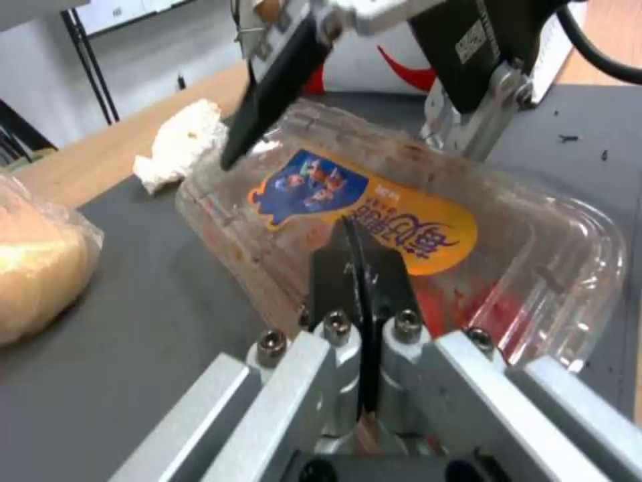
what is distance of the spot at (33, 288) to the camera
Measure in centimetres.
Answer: 16.7
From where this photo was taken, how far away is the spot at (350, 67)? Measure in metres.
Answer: 0.343
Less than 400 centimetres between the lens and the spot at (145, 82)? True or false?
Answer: True.
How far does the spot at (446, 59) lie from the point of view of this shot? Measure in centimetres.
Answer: 13.6
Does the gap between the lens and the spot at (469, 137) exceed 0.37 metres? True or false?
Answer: False.
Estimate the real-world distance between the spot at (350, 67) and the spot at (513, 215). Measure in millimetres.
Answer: 222
